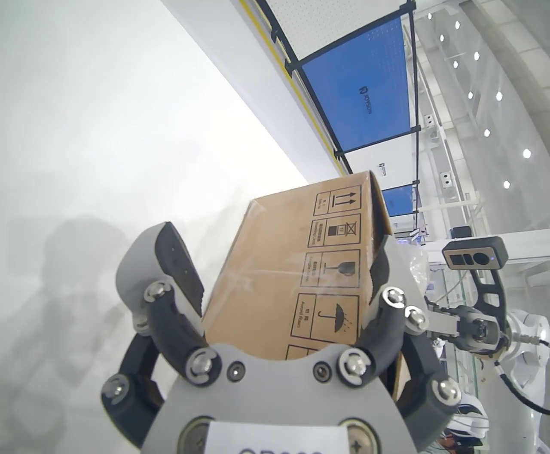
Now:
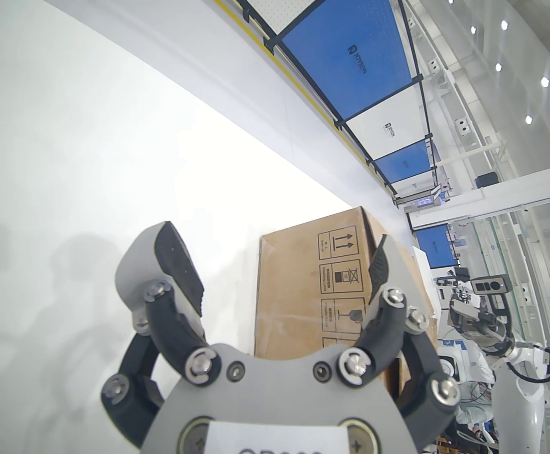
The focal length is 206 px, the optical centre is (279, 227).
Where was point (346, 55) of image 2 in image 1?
[357, 94]
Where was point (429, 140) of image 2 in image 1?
[415, 186]
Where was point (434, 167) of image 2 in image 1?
[415, 211]
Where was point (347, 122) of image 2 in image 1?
[345, 154]
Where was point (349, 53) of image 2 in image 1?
[360, 93]
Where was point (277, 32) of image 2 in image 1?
[299, 58]
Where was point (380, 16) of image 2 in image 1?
[394, 66]
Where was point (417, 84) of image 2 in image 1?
[414, 133]
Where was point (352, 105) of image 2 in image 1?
[353, 140]
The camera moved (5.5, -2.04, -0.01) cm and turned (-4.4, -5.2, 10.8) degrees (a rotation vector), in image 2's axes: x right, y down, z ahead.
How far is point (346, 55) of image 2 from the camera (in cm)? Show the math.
Same point in image 1: (357, 94)
Lens distortion: too large to triangulate
Depth ≈ 205.0 cm
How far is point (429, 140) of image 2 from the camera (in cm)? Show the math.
Same point in image 1: (415, 186)
Lens distortion: small
Without the rotation = (415, 186) rotated by (4.4, 5.2, -10.8) degrees = (434, 137)
Shift in x = 434 - 429 = 5 px, too small to triangulate
Depth ≈ 351.6 cm
